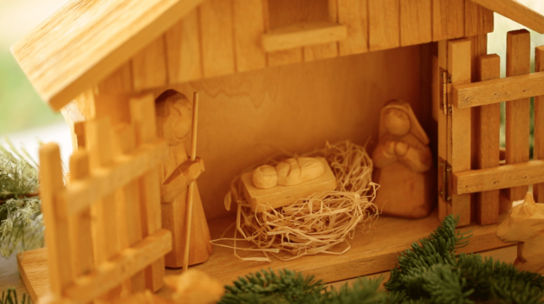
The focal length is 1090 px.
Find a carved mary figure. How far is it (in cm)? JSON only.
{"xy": [402, 163], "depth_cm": 82.2}
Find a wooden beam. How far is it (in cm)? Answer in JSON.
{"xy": [459, 126], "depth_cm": 77.5}
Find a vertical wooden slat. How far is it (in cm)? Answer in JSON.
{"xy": [149, 183], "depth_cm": 68.5}
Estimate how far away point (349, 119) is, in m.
0.863
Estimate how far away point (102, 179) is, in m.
0.633
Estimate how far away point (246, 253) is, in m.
0.782
